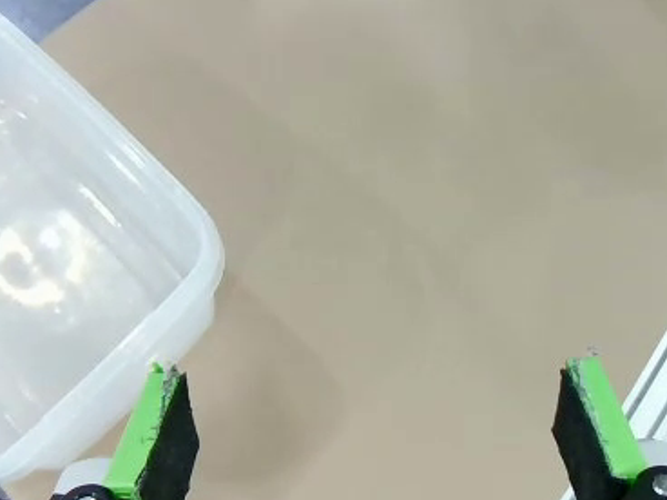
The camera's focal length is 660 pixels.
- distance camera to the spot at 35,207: 0.484 m
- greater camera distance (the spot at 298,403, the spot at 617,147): The spot at 617,147
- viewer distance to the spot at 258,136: 0.527 m
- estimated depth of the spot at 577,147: 0.527 m
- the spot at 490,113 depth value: 0.540 m
